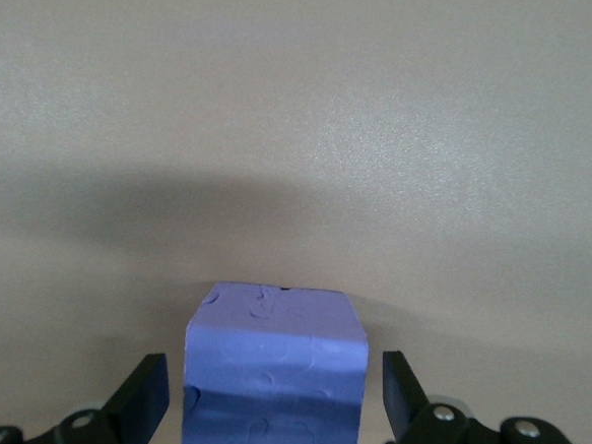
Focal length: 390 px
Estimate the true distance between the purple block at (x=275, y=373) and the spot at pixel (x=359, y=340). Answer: 2.8 cm
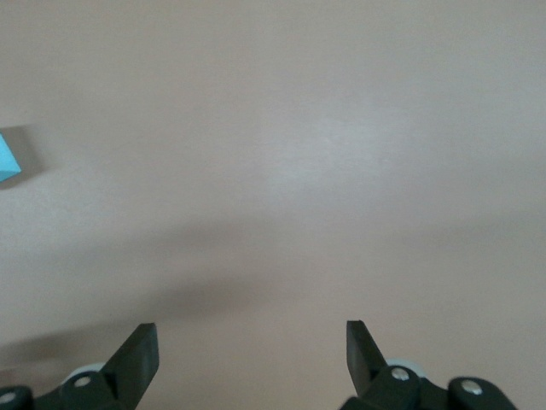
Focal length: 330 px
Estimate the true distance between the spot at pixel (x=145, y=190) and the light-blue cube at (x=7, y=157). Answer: 17.0 cm
